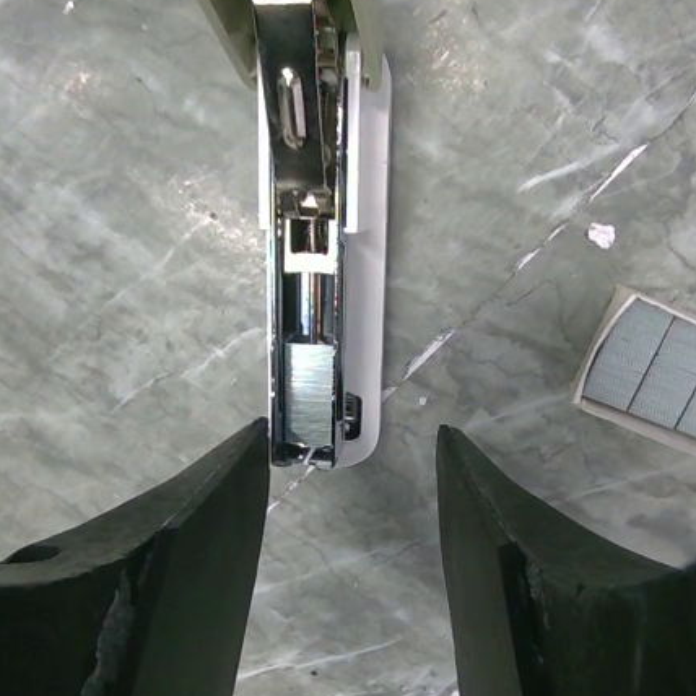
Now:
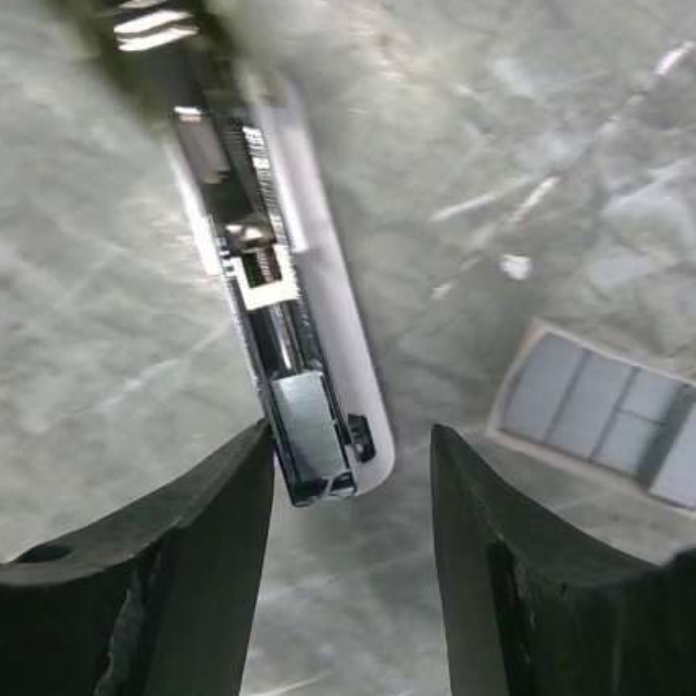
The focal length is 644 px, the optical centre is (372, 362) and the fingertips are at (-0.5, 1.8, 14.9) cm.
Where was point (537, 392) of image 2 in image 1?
[621, 361]
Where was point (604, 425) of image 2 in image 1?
[688, 394]
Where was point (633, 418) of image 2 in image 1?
out of view
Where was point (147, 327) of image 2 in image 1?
[232, 296]
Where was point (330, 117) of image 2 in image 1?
[418, 87]
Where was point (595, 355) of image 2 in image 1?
[684, 323]
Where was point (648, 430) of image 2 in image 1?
out of view
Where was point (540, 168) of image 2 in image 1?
[630, 135]
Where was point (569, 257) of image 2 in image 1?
[657, 226]
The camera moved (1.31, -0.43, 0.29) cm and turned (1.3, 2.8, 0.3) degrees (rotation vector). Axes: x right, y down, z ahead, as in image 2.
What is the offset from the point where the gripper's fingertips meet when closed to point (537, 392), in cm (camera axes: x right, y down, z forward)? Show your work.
Same point in image 1: (621, 361)
Lens distortion: small
Corrected for the turn = (621, 361) rotated by (-1.3, -2.8, -0.3) degrees = (586, 374)
Parallax in x = 586 - 537 = 49 px
Pixels from centre = 586 - 372 = 214 px
Depth = (focal length * move right - pixels from centre * move ahead) / parallax = (644 * 1.31 - 214 * 0.29) / 49 = (843.64 - 62.06) / 49 = 781.58 / 49 = 16.0 cm
Right of the camera = (x - centre x) * depth / focal length = (537 - 372) * 16.0 / 644 = 4.1 cm
Down from the camera = (y - centre y) * depth / focal length = (392 - 362) * 16.0 / 644 = 0.7 cm
From the fingertips = (right, down, depth) - fingertips = (4.1, 0.7, 16.0) - (-0.5, 1.8, 14.9) = (4.6, -1.1, 1.1) cm
Between the fingers? no
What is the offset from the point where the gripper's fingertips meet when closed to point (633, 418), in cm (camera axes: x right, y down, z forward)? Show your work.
Same point in image 1: out of view, so can't triangulate
Depth ~ 15.5 cm
Right of the camera = (x - centre x) * depth / focal length = (633 - 372) * 15.5 / 644 = 6.3 cm
Down from the camera = (y - centre y) * depth / focal length = (418 - 362) * 15.5 / 644 = 1.3 cm
From the fingertips = (right, down, depth) - fingertips = (6.3, 1.3, 15.5) - (-0.5, 1.8, 14.9) = (6.8, -0.5, 0.6) cm
Between the fingers? no
